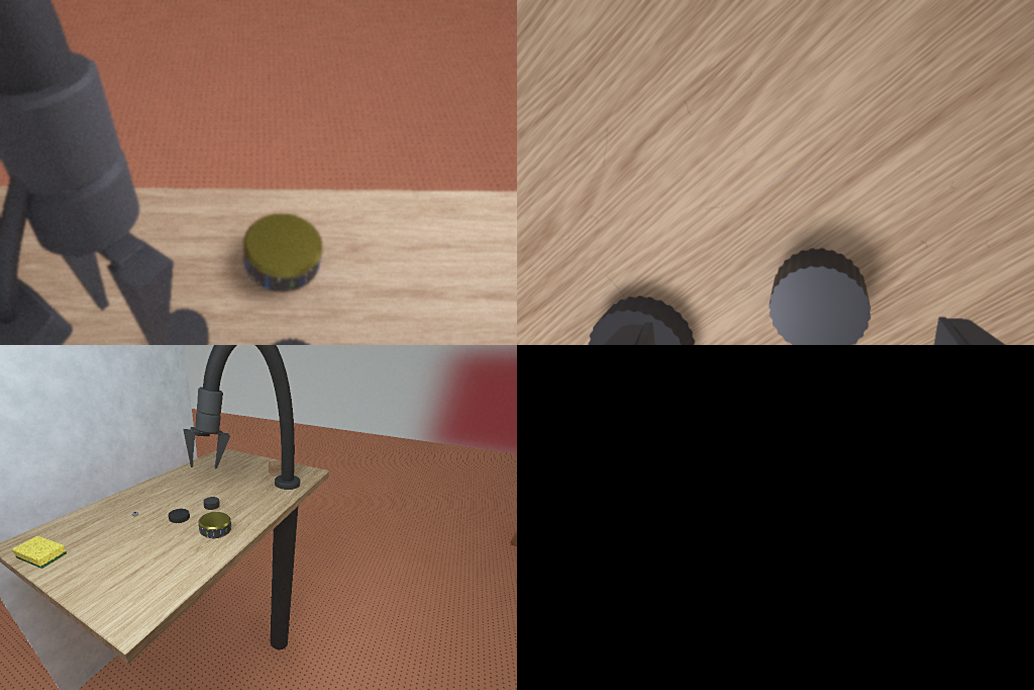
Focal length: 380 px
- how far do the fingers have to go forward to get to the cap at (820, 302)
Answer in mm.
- Around 82 millimeters to go.
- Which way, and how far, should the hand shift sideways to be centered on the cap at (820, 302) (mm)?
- Approximately 23 millimeters right.
